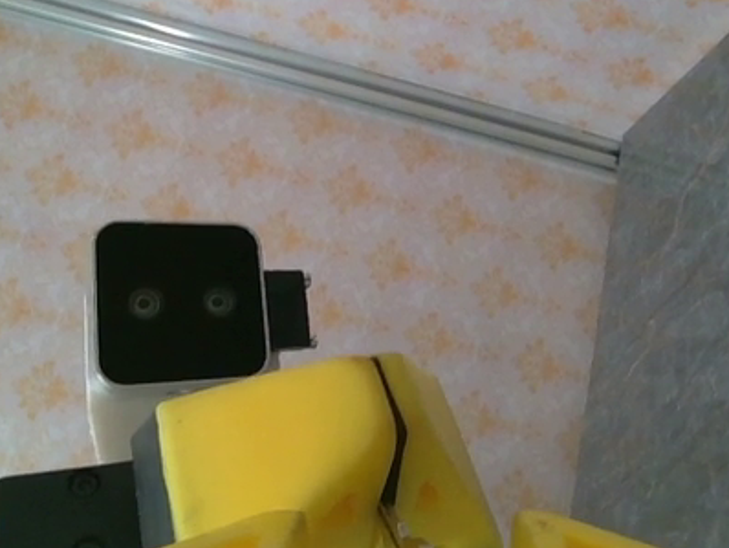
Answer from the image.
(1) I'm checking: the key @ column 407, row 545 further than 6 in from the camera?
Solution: Nope.
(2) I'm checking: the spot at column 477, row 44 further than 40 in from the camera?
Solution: Nope.
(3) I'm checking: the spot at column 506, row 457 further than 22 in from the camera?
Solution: Yep.
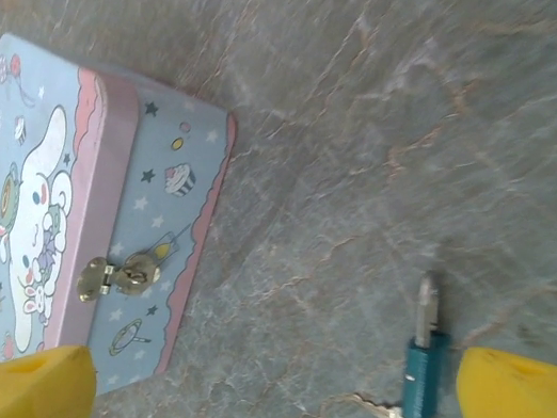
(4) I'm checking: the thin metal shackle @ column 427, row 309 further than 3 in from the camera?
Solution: Yep.
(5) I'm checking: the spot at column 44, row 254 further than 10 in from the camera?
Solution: Nope.
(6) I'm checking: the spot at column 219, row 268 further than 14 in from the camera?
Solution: Nope.
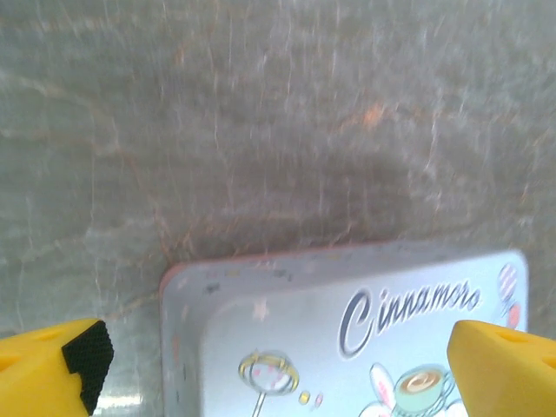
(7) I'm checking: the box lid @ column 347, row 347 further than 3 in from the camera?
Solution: Yep.
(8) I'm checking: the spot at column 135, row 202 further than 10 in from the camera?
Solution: Nope.
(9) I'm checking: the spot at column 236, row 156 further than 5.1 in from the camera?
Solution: Yep.
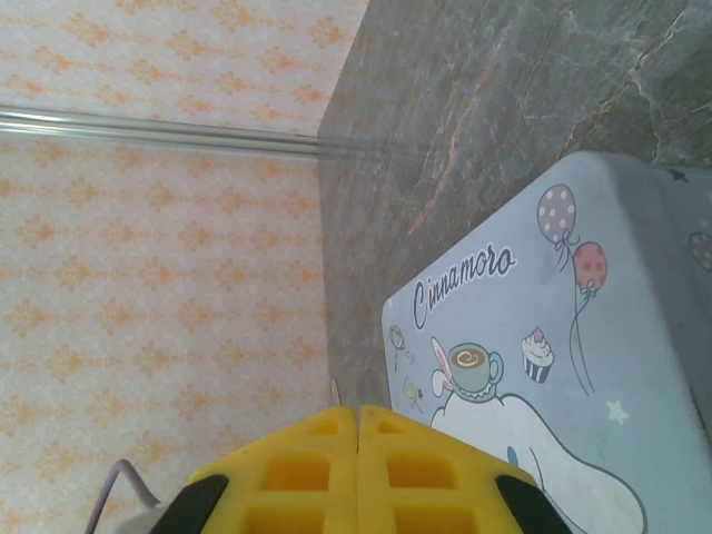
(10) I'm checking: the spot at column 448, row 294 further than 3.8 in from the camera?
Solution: Yep.
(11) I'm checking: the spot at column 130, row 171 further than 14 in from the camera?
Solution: Yep.
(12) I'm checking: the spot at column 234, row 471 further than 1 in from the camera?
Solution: Yep.
